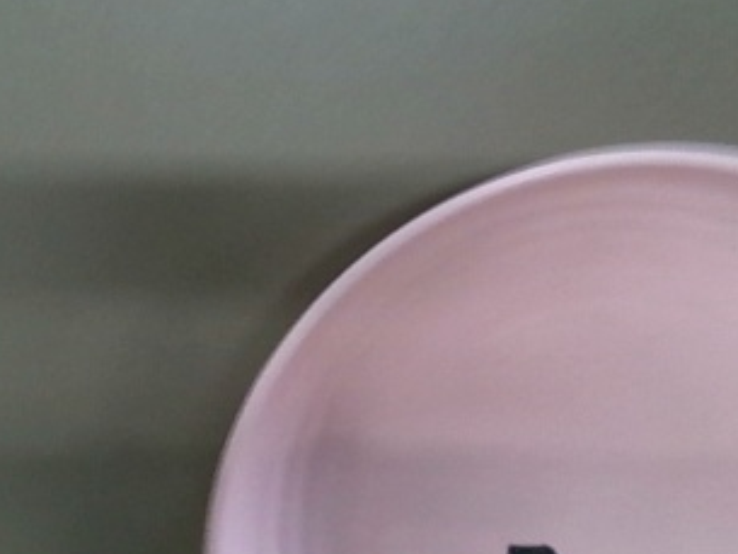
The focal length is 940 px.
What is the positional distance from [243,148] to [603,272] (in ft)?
0.292

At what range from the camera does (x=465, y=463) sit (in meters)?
0.236

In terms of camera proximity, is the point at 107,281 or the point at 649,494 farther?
the point at 649,494

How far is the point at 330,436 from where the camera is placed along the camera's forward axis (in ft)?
0.737

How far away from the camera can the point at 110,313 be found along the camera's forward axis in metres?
0.224

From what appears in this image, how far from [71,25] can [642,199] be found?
0.446ft

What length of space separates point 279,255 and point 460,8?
0.072 m

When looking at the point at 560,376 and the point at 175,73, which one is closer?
the point at 175,73

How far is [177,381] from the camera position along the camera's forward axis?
23.0cm

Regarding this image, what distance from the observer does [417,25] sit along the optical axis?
21.5 cm

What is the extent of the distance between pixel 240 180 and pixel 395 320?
49 millimetres

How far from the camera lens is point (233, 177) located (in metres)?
0.219

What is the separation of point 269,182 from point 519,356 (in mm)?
73

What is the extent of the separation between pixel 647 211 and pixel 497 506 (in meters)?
0.081

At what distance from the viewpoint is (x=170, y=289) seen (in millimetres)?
224

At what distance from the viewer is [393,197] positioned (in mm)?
225

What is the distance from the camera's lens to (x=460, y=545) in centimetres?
24.1

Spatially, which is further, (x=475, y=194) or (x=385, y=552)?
(x=385, y=552)

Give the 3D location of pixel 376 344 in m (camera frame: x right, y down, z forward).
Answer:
(0.001, 0.015, 0.220)

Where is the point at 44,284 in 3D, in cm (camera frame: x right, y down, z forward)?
(-7.8, 0.2, 22.1)

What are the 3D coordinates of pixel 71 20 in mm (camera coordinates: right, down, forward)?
(-68, -59, 206)
